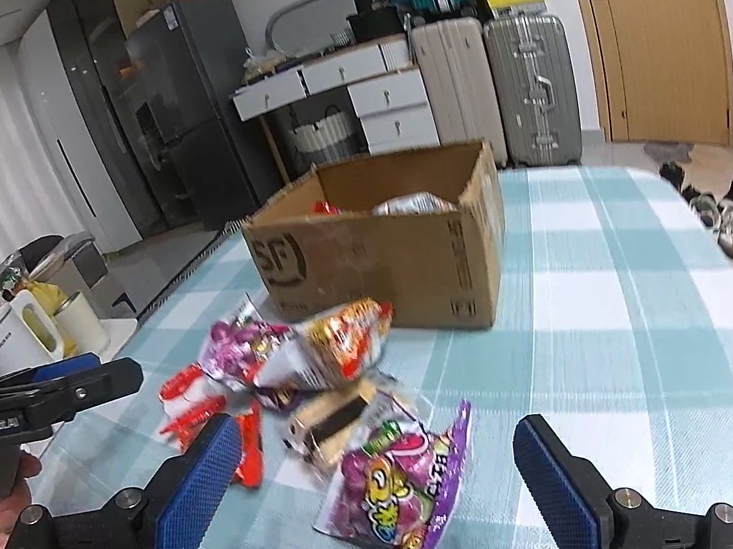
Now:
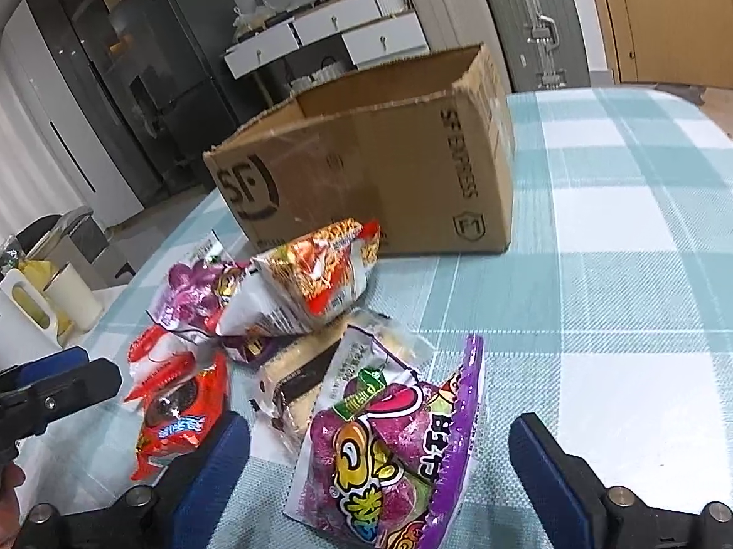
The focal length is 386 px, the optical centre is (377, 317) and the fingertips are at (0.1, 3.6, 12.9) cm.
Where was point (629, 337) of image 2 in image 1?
[583, 399]
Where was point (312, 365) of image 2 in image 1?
[337, 415]
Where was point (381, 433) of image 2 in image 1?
[401, 465]
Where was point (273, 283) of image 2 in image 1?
[309, 349]
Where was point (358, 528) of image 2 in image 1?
[380, 532]
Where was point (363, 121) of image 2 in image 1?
[386, 223]
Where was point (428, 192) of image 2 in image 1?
[432, 281]
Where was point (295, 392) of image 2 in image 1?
[323, 435]
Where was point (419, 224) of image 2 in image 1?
[422, 302]
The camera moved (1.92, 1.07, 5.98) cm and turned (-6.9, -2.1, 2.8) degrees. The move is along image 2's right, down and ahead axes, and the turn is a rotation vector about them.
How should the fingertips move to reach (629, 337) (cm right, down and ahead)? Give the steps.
In image 1: (583, 399)
Lens distortion: too large to triangulate
Estimated depth ≈ 16.0 cm
Right of the camera ≈ 12.4 cm
Down from the camera ≈ 1.0 cm
From the fingertips = (right, down, depth) - fingertips = (12.4, 1.0, 16.0) - (0.1, 3.6, 12.9) = (12.3, -2.6, 3.1) cm
Is that point where the fingertips would close? no
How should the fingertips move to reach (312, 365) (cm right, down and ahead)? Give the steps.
In image 1: (337, 415)
Lens distortion: small
Without the rotation = (337, 415) rotated by (6.9, 2.1, -2.8) degrees = (356, 368)
Parallax in x = 356 - 312 = 44 px
Pixels from centre = 356 - 377 = -21 px
Depth = (focal length × move right - pixels from centre × move ahead) / parallax = (386 × 1.92 - (-21) × 5.98) / 44 = (741.12 - (-125.58)) / 44 = 866.7 / 44 = 19.7 cm
Right of the camera = (x - centre x) × depth / focal length = (312 - 377) × 19.7 / 386 = -3.3 cm
Down from the camera = (y - centre y) × depth / focal length = (365 - 317) × 19.7 / 386 = 2.4 cm
From the fingertips = (right, down, depth) - fingertips = (-3.3, 2.4, 19.7) - (0.1, 3.6, 12.9) = (-3.4, -1.2, 6.8) cm
Is that point where the fingertips would close? no
